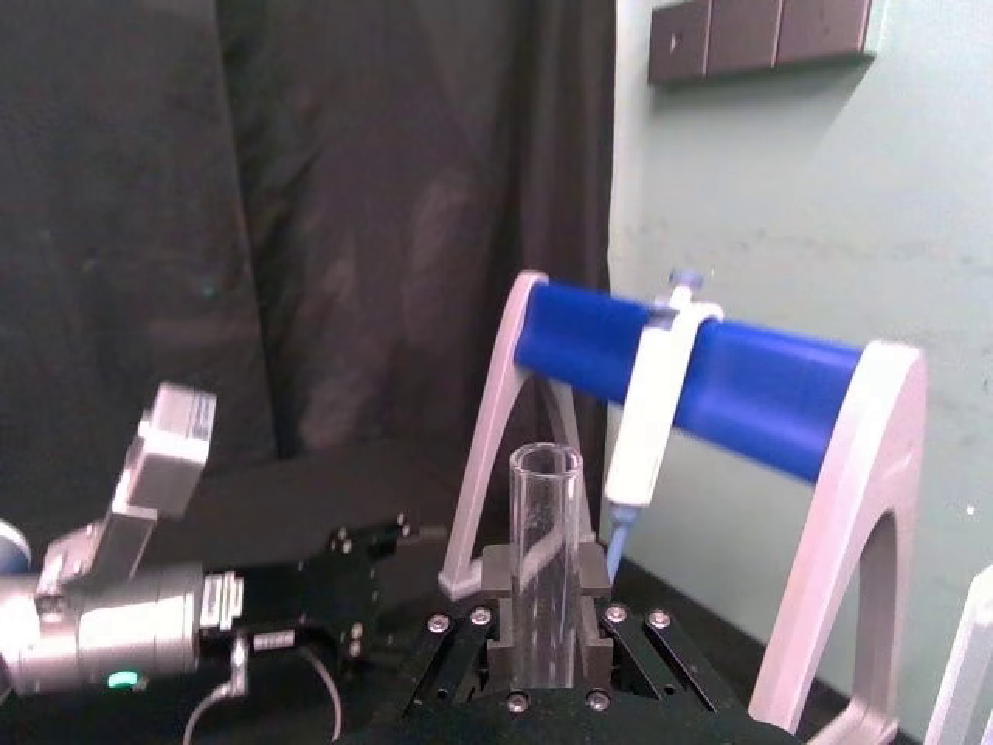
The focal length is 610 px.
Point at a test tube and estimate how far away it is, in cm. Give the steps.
Position in the image: (543, 655)
Endpoints: (511, 566), (576, 566)
Size in the image = 576 - 511 = 65 px
True size ≈ 1.5 cm
Depth = focal length * true size / size in the image = 610 * 1.5 / 65 = 14.1 cm
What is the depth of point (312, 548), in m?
0.60
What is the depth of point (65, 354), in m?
0.61
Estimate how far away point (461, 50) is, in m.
0.74
